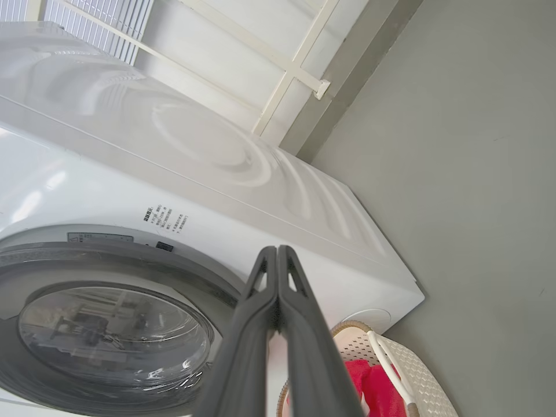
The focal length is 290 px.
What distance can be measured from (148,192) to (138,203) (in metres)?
0.019

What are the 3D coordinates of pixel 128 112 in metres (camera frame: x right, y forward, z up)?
(-0.235, 0.429, 0.151)

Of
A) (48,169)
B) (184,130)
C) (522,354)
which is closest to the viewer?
(48,169)

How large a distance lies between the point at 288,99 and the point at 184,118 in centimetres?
71.9

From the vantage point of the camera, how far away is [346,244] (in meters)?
0.481

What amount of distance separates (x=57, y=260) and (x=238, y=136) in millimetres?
437

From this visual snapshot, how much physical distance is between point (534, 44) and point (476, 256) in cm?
41.3

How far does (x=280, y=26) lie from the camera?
1024 millimetres

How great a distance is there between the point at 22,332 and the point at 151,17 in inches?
39.99

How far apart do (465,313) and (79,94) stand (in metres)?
0.684

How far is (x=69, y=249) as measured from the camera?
1.003 feet

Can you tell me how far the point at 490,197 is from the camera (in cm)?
49.3

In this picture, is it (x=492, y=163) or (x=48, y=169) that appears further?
(x=492, y=163)

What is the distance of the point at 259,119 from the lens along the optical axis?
1154mm

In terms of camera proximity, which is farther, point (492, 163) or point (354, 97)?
point (354, 97)

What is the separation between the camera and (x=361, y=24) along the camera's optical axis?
1046mm

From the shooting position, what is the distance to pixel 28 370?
440 millimetres

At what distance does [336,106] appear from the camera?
1.050 meters

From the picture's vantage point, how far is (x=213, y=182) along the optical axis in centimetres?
40.1

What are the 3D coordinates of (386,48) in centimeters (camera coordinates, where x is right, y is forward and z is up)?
(36.7, 96.3, 54.6)

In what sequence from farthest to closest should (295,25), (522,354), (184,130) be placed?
1. (295,25)
2. (184,130)
3. (522,354)

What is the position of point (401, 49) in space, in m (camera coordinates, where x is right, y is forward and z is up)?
(0.392, 0.901, 0.508)

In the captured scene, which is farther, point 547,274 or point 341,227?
point 341,227
